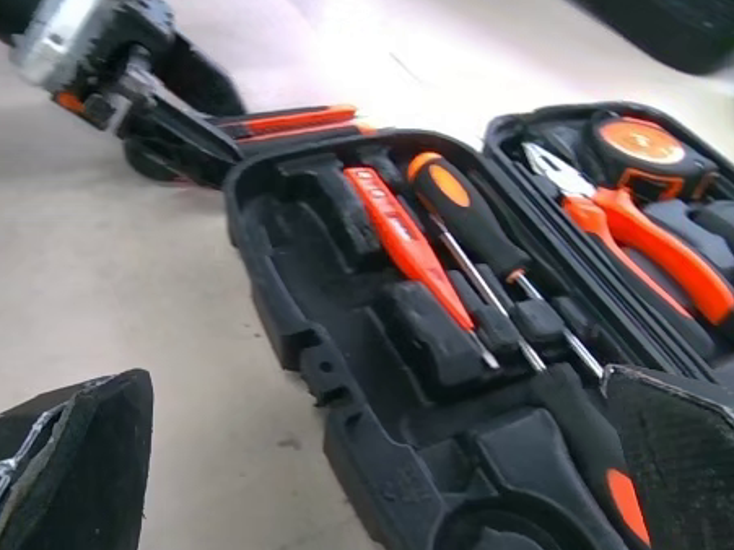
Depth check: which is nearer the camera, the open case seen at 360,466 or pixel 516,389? open case seen at 360,466
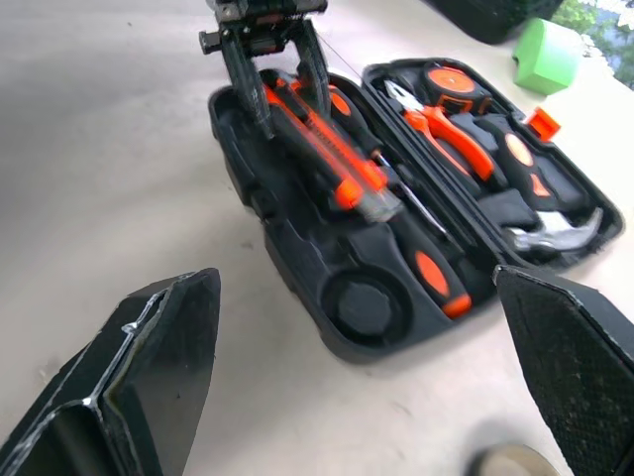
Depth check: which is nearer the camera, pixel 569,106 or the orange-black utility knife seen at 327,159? orange-black utility knife seen at 327,159
